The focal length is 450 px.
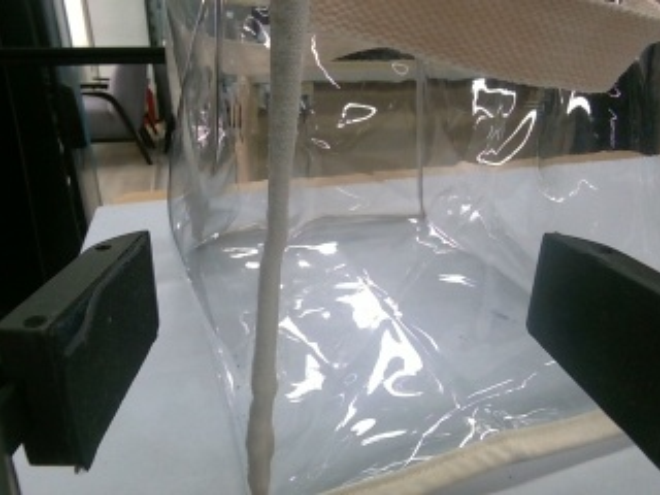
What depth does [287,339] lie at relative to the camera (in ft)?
0.829

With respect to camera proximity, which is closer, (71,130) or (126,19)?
(71,130)

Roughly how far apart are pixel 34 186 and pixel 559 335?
3.942 ft

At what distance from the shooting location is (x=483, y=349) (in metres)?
0.251

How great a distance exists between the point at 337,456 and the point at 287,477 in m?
0.022

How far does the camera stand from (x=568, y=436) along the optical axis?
0.611ft

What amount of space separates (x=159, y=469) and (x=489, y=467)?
0.423 feet

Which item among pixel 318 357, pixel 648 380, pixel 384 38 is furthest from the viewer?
pixel 318 357

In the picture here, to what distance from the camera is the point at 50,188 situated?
3.377 ft

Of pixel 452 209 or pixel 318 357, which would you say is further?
pixel 452 209

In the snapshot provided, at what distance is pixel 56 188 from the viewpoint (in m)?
1.033

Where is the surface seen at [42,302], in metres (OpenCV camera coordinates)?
(-0.045, 0.009, 0.066)

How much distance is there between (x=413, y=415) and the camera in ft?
0.682

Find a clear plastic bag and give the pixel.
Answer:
[397, 310]

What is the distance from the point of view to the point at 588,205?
0.468m

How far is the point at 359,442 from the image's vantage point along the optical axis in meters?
0.193

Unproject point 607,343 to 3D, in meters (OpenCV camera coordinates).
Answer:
(0.051, 0.018, 0.087)

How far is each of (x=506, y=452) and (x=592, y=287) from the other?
111 mm
